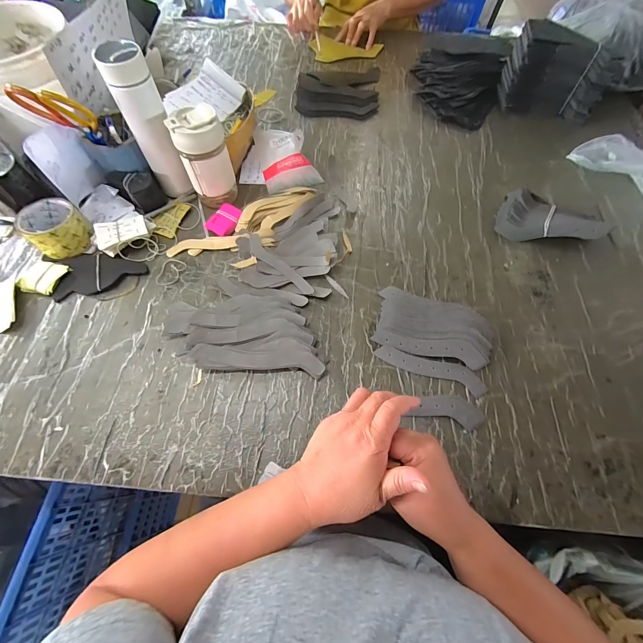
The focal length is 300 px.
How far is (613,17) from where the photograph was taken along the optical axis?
69.5 centimetres

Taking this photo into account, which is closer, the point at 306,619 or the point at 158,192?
the point at 306,619

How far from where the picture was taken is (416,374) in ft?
1.498

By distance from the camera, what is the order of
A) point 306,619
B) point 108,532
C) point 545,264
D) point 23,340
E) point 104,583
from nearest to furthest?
point 306,619
point 104,583
point 23,340
point 545,264
point 108,532

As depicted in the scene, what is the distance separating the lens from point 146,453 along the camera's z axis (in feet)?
1.317

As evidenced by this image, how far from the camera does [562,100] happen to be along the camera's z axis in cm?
71.3

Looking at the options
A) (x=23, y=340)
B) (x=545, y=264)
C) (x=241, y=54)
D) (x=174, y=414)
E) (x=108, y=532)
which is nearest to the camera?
(x=174, y=414)

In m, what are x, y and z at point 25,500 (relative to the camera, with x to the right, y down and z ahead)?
(-0.644, 0.389, 0.659)

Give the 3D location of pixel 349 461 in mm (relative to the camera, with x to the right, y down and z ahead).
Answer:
(25, 125, 270)

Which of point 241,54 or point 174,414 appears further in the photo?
point 241,54

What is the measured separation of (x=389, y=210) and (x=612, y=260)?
41.1cm

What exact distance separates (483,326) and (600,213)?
411 mm

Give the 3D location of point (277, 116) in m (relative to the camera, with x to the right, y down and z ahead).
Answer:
(-0.108, -0.498, 0.734)

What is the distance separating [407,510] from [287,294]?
0.343 metres

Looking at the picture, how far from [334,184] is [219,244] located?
0.272 m

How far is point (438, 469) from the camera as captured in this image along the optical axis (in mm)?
280

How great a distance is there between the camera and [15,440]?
40.4cm

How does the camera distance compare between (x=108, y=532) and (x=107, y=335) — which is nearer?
(x=107, y=335)

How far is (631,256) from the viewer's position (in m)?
0.545

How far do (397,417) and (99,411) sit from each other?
410mm

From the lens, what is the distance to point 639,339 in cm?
48.0

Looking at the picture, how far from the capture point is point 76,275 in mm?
517

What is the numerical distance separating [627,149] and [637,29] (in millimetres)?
352
